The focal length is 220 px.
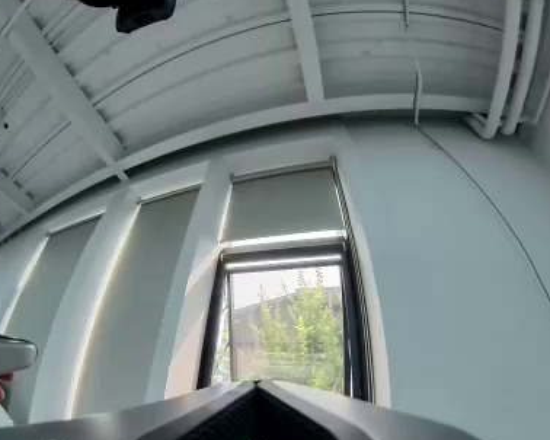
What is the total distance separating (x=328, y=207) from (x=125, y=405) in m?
1.57

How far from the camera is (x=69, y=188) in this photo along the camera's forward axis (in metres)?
1.83

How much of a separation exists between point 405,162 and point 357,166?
276 mm

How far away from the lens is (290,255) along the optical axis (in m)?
1.21

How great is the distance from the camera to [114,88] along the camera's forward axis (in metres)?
1.43

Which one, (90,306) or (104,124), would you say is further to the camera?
(104,124)

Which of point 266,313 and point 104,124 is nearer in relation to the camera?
point 266,313

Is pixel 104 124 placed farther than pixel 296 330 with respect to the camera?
Yes

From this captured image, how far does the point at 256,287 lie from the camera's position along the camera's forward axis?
127.5cm

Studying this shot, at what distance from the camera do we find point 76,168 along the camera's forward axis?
1.81 metres

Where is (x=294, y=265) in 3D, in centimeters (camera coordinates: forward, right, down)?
(123.1, 11.3, 25.6)

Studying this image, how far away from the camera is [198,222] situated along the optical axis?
1.12 meters

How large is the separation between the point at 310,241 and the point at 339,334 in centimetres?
53.9

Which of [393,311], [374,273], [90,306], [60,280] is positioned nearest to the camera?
[393,311]

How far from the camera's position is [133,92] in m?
1.47

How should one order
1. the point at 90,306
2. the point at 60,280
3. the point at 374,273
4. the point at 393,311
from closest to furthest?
the point at 393,311 → the point at 374,273 → the point at 90,306 → the point at 60,280

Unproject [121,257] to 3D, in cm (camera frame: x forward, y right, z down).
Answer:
(142.6, -115.3, 23.4)

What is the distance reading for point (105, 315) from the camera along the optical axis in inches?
43.53

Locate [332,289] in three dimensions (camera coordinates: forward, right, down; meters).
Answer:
(1.190, 0.331, 0.381)

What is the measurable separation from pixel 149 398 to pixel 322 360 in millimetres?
883

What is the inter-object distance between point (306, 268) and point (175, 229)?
932 millimetres

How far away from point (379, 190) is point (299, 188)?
0.55 m

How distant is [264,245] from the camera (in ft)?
4.10
